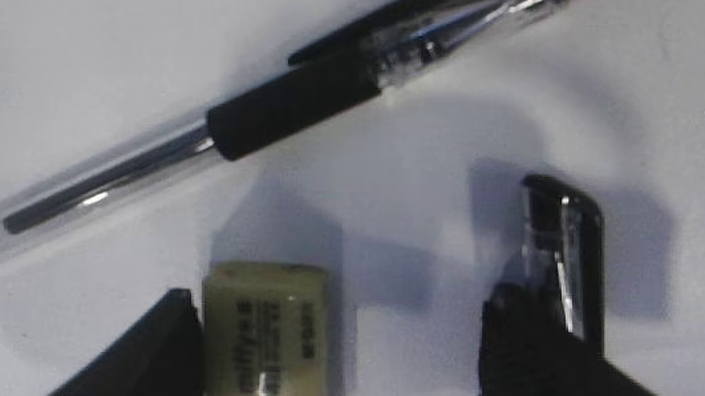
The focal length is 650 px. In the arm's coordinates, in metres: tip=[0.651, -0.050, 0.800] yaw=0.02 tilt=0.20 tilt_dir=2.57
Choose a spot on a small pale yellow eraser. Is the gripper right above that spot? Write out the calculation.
Small pale yellow eraser: at (270, 358)
Going straight down, the gripper lands at: (338, 305)
Offset right in the picture: about -0.011 m
Offset up in the picture: about -0.007 m
Picture right, in the arm's axes = (cos(yaw), sin(yaw)) = (cos(0.02), sin(0.02)) = (1.000, 0.020)
Picture up, in the arm's axes = (-sin(yaw), cos(yaw)) = (-0.020, 1.000)
Move = offset right * picture right + offset up * picture up = -0.011 * (1.000, 0.020) + (-0.007) * (-0.020, 1.000) = (-0.011, -0.007) m
Target = tip + move = (0.651, -0.050) + (-0.011, -0.007) = (0.640, -0.057) m
Distance to move = sqrt((-0.011)^2 + (-0.007)^2) = 0.013 m
Lined up (within 0.02 m)? 0.013 < 0.02, so yes
